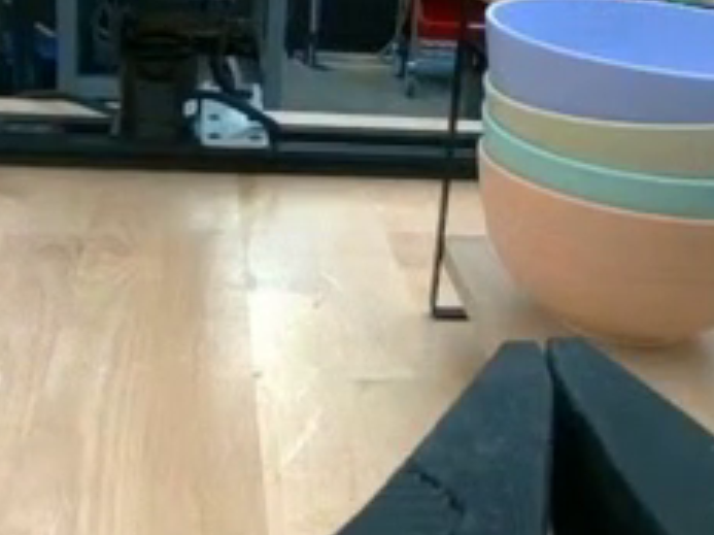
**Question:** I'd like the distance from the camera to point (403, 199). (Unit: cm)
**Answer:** 73.8 centimetres.

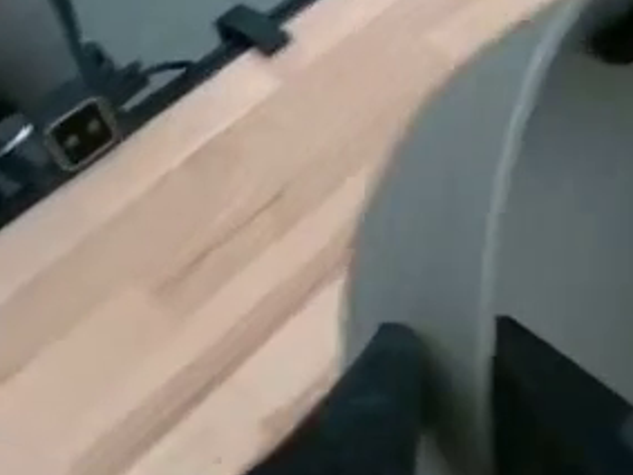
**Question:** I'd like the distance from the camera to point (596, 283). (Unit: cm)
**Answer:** 17.2 centimetres.

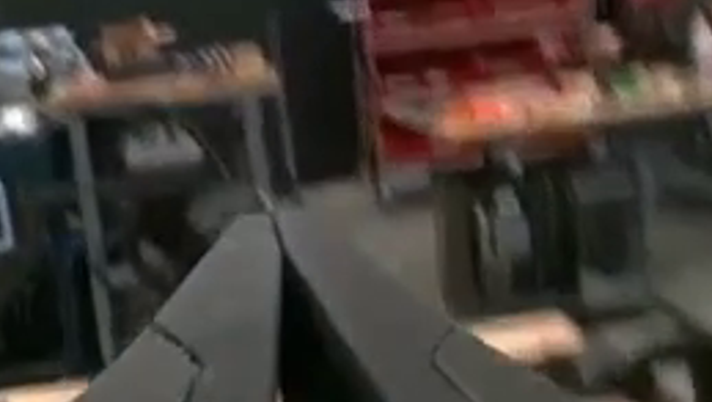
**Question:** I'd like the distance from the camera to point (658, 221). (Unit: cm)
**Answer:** 436.5 centimetres.

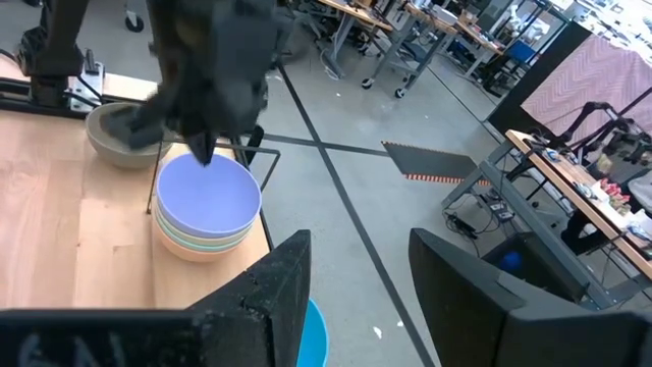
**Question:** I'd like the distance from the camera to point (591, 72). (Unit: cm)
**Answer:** 379.9 centimetres.

